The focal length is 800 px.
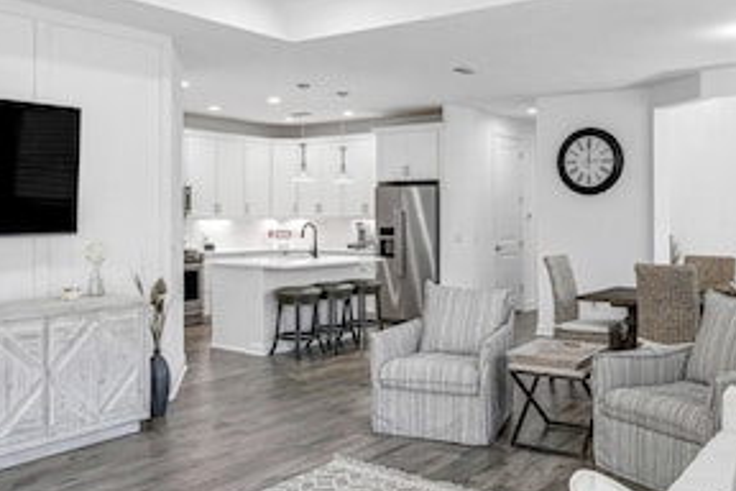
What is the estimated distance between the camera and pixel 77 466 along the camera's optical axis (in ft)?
13.8

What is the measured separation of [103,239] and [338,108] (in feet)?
15.7

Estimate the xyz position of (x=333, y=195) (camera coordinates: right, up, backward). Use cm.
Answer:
(-48, 68, -1092)

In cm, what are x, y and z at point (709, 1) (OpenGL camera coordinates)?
(200, 143, -474)

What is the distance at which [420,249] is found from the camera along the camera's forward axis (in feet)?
31.5

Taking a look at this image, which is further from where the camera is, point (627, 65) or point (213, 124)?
point (213, 124)

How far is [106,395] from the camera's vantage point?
15.2 ft

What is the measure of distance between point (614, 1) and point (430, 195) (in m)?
4.99

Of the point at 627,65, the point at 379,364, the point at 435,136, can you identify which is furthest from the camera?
the point at 435,136

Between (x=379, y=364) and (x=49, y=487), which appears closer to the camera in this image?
(x=49, y=487)

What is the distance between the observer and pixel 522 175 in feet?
34.9

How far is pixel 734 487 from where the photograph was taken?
2.09 metres

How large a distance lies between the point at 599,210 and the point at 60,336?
5.52 metres

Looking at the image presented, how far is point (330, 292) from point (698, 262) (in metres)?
3.27

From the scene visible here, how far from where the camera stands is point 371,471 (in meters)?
4.07

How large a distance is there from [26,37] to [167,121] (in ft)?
3.68

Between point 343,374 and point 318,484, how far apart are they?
8.64ft

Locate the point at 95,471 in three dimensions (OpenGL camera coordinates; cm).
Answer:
(-142, -118, -411)

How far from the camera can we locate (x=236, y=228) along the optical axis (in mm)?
11020

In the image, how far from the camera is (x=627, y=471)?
12.8ft

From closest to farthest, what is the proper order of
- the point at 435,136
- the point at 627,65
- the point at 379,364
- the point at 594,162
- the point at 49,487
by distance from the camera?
the point at 49,487, the point at 379,364, the point at 627,65, the point at 594,162, the point at 435,136

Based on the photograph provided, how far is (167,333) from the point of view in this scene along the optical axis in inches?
228

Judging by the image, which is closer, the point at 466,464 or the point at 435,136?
the point at 466,464
